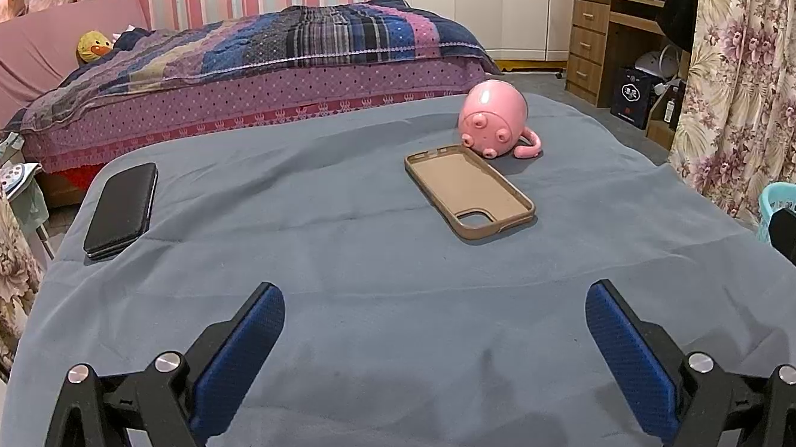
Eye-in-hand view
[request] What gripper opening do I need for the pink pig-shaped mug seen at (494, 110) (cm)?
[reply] Something like 7.8 centimetres.
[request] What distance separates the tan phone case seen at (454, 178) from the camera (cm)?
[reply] The camera is 36.8 centimetres from the tan phone case seen at (454, 178).
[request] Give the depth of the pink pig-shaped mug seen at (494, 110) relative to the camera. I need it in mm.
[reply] The pink pig-shaped mug seen at (494, 110) sits about 384 millimetres away.
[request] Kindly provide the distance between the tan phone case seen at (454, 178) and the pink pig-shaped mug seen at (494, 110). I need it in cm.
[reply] Looks like 8.6 centimetres.
